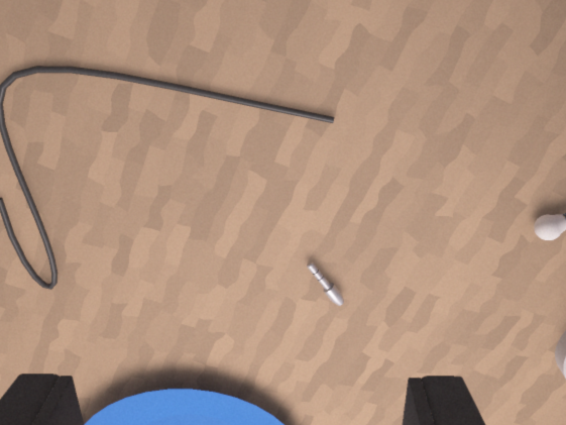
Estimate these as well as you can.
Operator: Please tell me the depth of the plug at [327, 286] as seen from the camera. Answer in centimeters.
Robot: That's 44.0 cm.
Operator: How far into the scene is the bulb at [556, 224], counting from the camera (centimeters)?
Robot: Around 39.7 cm.
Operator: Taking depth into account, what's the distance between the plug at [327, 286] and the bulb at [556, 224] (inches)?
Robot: Somewhere around 7.5 in.
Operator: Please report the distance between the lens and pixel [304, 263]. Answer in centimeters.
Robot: Its depth is about 44.0 cm.
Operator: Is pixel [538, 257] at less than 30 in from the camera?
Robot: Yes.
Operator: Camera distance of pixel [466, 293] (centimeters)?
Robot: Pixel [466, 293] sits about 45.2 cm away.
